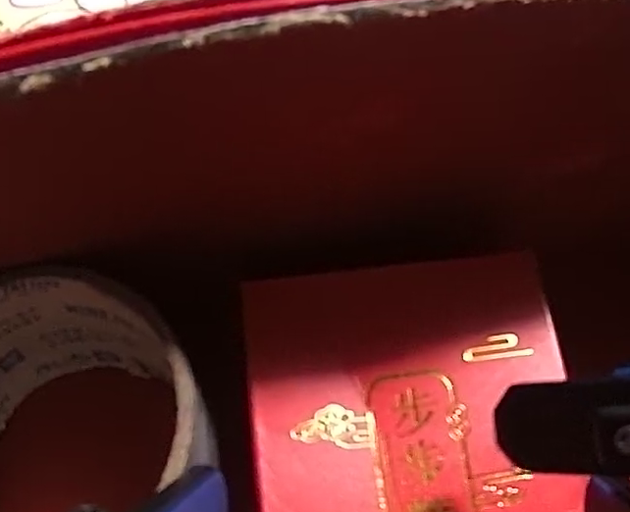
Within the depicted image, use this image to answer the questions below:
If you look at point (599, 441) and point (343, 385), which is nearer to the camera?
point (599, 441)

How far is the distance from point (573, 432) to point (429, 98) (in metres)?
0.07

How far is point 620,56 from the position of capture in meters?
0.15

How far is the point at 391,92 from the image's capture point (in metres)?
0.14

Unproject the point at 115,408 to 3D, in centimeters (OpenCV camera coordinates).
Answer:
(-6.3, 4.6, 21.7)

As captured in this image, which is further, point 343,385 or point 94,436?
point 94,436

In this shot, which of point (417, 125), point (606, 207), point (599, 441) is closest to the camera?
point (599, 441)

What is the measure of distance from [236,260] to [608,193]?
0.11m

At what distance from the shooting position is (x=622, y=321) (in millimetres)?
229

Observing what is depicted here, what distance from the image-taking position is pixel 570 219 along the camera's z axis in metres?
0.21

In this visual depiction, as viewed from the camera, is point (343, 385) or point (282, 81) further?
point (343, 385)

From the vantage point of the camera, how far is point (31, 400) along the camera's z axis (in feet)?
0.72

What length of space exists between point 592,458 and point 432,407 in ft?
0.19

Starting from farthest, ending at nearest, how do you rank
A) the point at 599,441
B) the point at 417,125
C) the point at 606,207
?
the point at 606,207
the point at 417,125
the point at 599,441

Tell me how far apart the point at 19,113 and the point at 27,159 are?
15 mm

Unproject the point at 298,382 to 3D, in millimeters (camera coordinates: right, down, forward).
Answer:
(-4, 31, 178)

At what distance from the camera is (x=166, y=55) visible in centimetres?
12.2

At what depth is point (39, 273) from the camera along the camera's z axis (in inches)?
6.80

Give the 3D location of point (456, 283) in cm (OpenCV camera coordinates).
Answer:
(3.7, 0.7, 19.0)

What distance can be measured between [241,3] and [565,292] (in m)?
0.16

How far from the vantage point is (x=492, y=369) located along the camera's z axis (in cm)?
17.8

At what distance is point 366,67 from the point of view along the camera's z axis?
0.14 metres

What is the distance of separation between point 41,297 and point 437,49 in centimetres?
11.6
